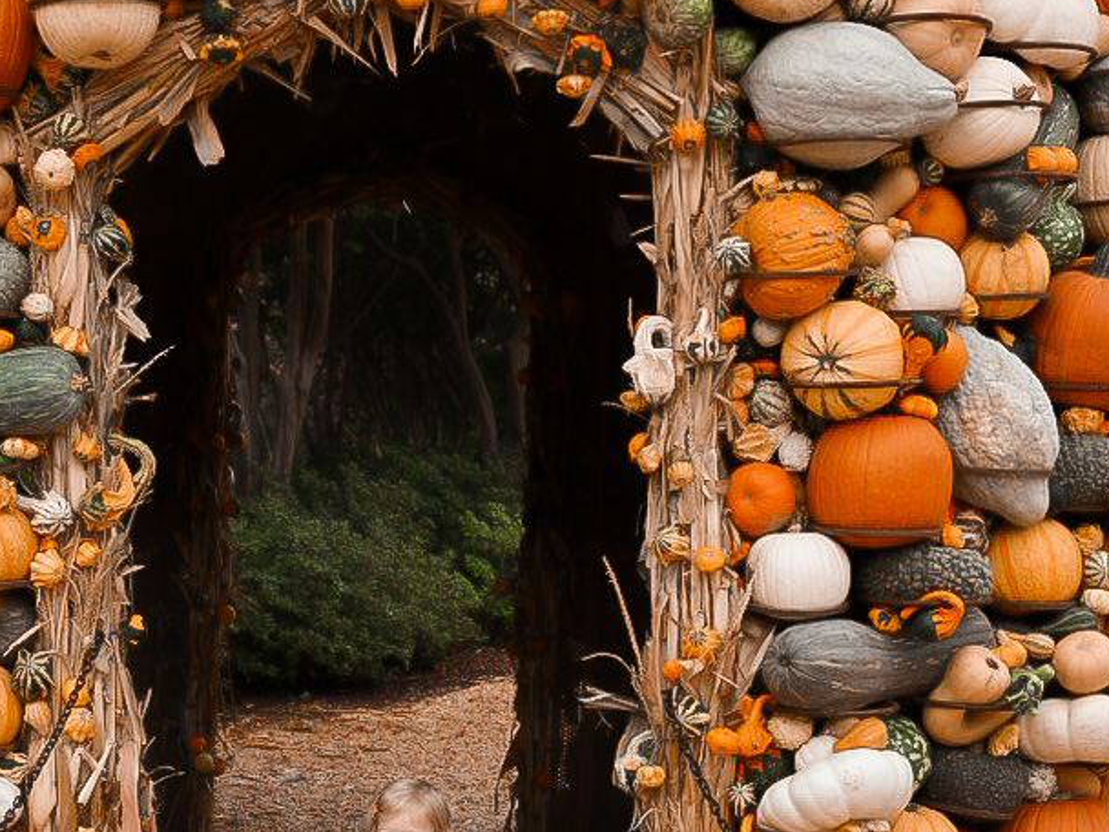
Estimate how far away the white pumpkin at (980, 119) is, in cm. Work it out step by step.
Endpoints: (1021, 66), (951, 168)
Actual size: about 30.1 cm
Size in pixels = sqrt((1021 - 951)^2 + (168 - 66)^2) = 124 px
Focal length: about 2080 px
Depth = focal length * actual size / size in pixels = 2080 * 30.1 / 124 = 504.9 cm
